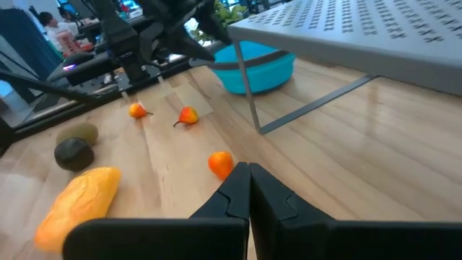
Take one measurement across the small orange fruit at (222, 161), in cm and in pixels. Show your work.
Physical span ≈ 3.0 cm
Opposite edges: (213, 172), (230, 154)
Apparent span = √((230 - 213)² + (172 - 154)²) = 25 px
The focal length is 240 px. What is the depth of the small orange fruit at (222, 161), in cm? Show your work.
Distance from the camera = focal length × physical span / apparent span = 240 × 3.0 / 25 = 28.8 cm
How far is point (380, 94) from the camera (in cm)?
34.4
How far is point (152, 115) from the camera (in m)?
0.498
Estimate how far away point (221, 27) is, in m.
0.403
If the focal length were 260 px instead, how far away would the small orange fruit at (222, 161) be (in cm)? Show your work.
Distance from the camera = focal length × physical span / apparent span = 260 × 3.0 / 25 = 31.2 cm
